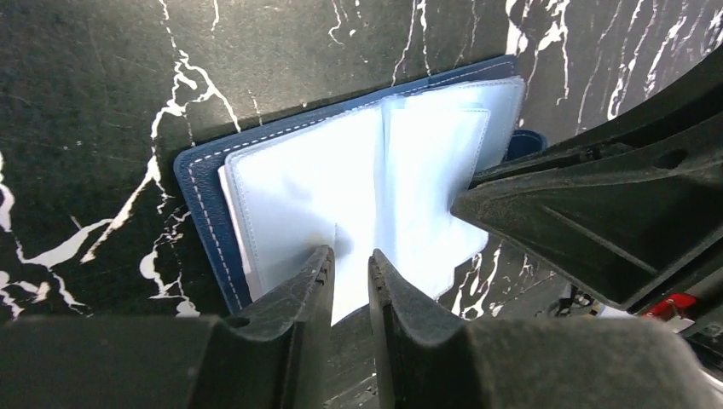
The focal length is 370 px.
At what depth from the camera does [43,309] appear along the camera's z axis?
0.345 feet

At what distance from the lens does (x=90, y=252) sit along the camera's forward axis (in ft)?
0.35

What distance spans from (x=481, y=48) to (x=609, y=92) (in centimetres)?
14.7

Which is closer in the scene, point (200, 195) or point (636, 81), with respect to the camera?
point (200, 195)

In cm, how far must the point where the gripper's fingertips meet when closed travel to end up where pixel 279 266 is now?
2.8

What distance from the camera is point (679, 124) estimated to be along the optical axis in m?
0.13

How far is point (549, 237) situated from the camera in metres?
0.16

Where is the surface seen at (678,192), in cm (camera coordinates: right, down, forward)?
(11.0, -0.5, 12.4)

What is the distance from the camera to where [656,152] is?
0.399 ft

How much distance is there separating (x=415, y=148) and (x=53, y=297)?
13.2 cm

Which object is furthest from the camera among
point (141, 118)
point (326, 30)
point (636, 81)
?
point (636, 81)

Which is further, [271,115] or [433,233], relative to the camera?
[433,233]

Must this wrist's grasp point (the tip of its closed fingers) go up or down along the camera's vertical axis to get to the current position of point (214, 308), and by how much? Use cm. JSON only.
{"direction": "down", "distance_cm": 2.0}

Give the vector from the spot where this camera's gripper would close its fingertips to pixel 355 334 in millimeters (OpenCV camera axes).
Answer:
(3, 49, 46)

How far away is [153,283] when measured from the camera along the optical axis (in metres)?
0.12

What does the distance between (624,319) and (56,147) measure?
0.12 metres

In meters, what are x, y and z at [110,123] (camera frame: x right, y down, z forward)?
(-0.065, -0.023, 0.097)

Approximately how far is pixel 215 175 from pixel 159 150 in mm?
17

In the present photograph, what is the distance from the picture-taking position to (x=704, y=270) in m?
0.12

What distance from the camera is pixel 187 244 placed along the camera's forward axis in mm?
122

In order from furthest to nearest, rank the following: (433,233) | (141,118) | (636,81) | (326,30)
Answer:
(636,81)
(433,233)
(326,30)
(141,118)

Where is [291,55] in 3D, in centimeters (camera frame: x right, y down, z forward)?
(-2.0, -4.8, 11.7)

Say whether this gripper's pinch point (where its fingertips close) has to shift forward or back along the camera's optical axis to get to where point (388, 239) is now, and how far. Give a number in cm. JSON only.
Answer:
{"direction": "forward", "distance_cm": 2.0}

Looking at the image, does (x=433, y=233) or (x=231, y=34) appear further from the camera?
(x=433, y=233)

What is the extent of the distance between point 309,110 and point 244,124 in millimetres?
23

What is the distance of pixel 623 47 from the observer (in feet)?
0.78
